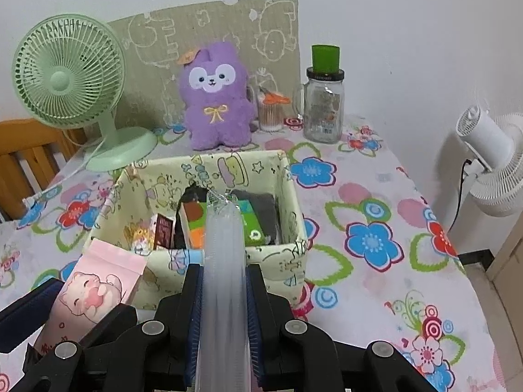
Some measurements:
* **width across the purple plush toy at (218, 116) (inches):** 5
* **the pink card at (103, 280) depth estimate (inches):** 5
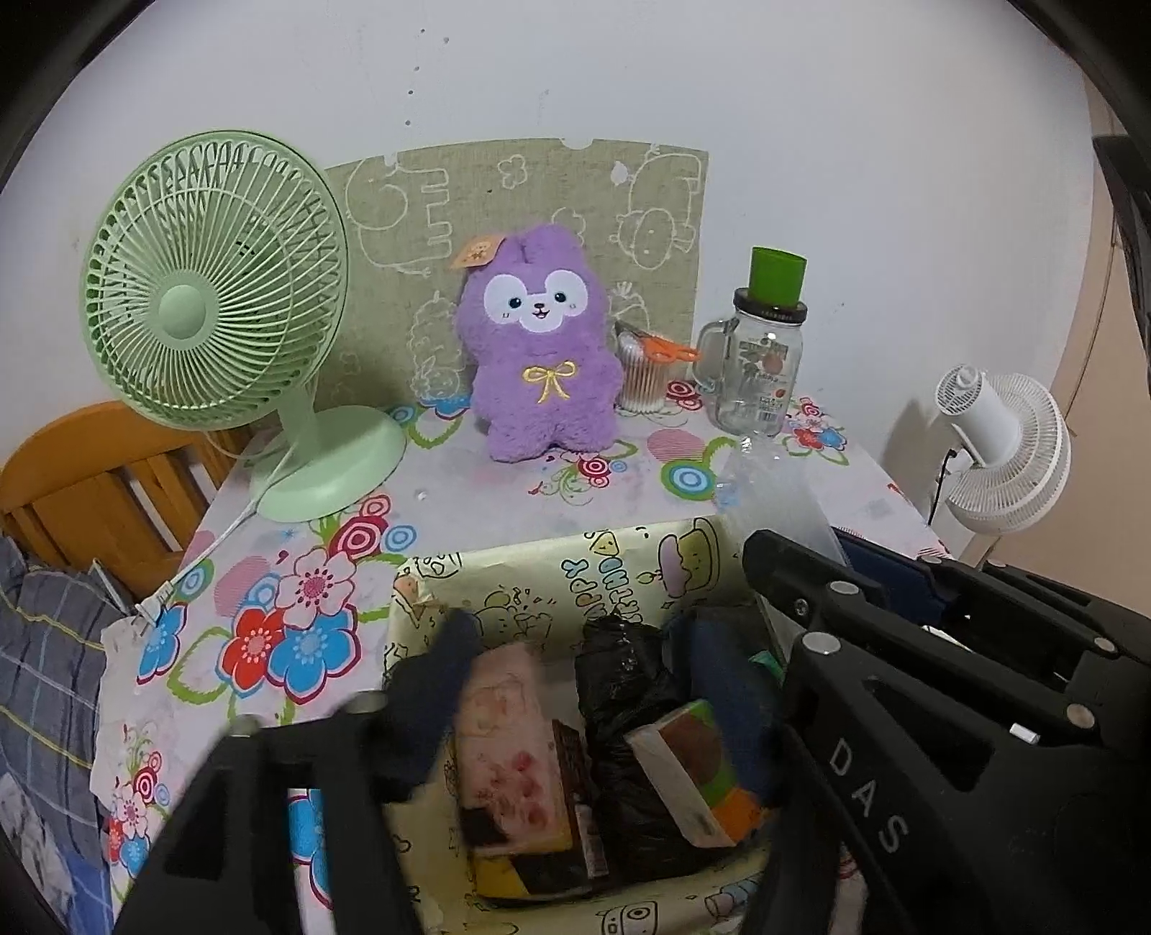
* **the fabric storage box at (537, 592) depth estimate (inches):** 8
